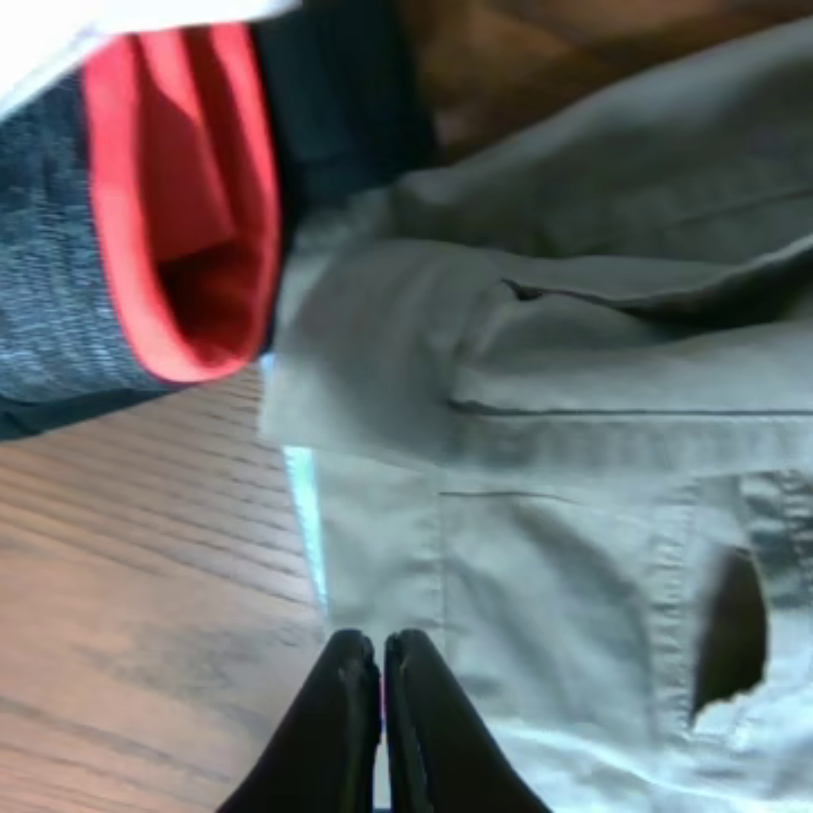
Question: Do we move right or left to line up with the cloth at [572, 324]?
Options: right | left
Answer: right

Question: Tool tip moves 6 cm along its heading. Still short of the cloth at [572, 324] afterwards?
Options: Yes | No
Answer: Yes

